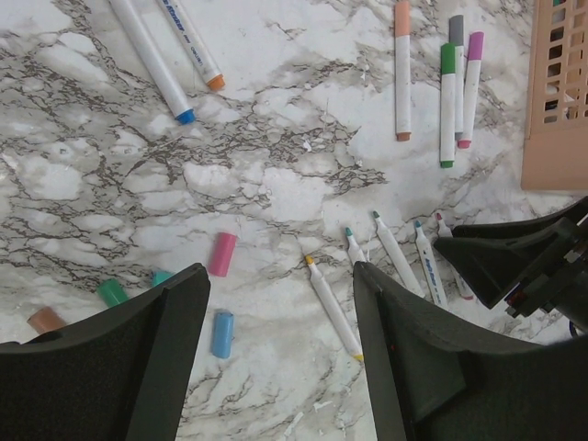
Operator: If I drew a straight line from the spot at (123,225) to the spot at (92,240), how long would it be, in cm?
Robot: 2.0 cm
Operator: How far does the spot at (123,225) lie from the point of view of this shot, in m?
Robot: 0.226 m
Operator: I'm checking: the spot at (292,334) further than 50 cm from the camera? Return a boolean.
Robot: false
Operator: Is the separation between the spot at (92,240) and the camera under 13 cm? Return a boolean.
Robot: false
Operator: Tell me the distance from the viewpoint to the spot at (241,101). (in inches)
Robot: 10.2 in
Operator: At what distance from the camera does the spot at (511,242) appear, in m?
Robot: 0.301 m
